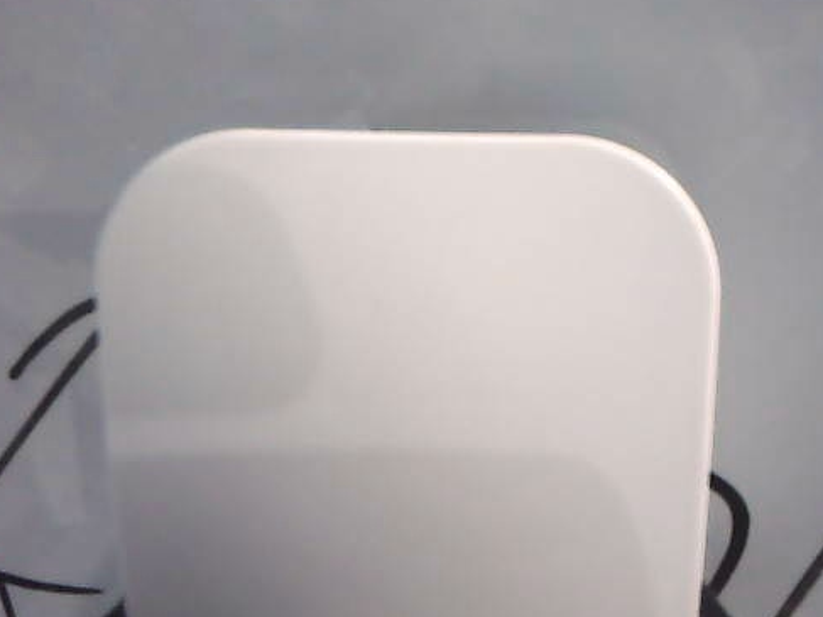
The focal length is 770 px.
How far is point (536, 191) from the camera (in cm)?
8.3
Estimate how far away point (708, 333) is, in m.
0.085
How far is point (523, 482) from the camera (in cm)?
8.8
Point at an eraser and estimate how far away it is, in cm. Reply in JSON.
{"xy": [409, 406], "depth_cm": 8.7}
